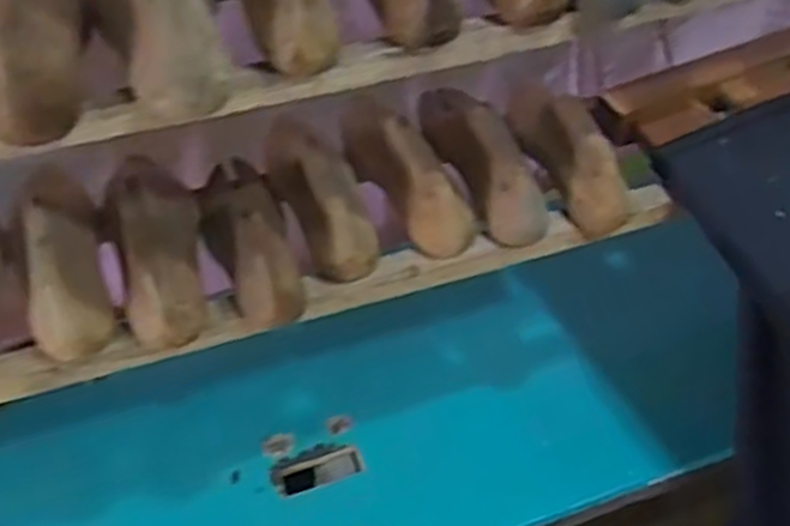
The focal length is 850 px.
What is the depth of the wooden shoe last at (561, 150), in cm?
78.1
